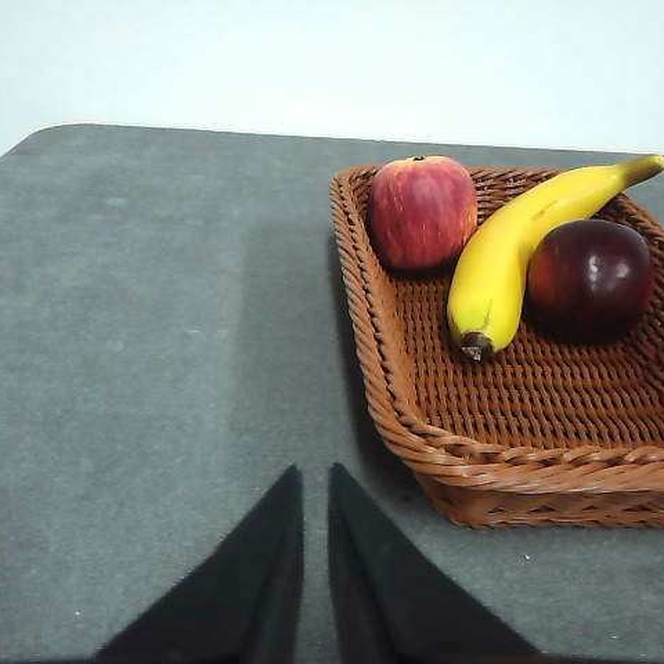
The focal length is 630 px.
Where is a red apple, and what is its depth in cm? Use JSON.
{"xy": [421, 204], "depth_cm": 36.4}
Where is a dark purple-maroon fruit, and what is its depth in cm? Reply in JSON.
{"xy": [589, 270], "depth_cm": 32.0}
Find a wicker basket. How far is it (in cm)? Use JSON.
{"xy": [627, 432], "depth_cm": 29.4}
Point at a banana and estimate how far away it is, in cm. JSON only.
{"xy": [486, 298], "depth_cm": 32.0}
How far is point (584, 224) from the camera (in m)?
0.335
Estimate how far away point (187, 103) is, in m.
0.666
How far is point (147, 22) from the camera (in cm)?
62.6
